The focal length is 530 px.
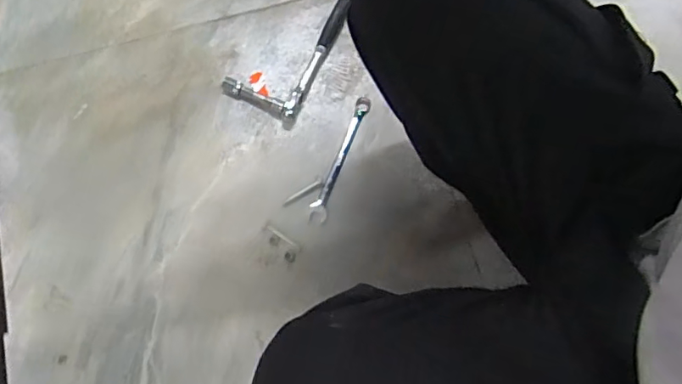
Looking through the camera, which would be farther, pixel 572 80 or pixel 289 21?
pixel 289 21

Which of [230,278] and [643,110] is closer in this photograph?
[643,110]

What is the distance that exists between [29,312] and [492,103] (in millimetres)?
608

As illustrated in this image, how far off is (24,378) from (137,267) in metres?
0.192

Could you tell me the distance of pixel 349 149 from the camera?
2.394ft

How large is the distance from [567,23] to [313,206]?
392 mm

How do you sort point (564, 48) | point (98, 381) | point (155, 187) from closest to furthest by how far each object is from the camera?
1. point (564, 48)
2. point (98, 381)
3. point (155, 187)

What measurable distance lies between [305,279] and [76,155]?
359 millimetres

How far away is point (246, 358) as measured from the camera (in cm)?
66.3

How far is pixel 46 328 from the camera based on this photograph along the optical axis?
0.656 meters

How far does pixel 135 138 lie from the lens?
2.349ft

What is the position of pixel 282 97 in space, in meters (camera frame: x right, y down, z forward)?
(-0.083, -0.132, 0.732)

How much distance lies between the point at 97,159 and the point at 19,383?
301mm

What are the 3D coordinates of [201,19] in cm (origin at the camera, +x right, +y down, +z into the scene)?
(-20.1, -24.9, 74.5)

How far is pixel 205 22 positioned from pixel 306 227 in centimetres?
32.8

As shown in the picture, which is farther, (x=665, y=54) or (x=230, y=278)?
(x=665, y=54)

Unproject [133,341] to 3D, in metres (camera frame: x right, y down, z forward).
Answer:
(-0.266, 0.192, 0.665)

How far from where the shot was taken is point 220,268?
0.696m

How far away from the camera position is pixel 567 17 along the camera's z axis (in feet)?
1.317

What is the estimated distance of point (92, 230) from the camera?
0.696 metres

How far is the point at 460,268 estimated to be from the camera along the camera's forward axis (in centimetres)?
72.2

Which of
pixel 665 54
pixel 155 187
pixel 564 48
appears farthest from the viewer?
pixel 665 54

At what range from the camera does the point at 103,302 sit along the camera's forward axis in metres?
0.672
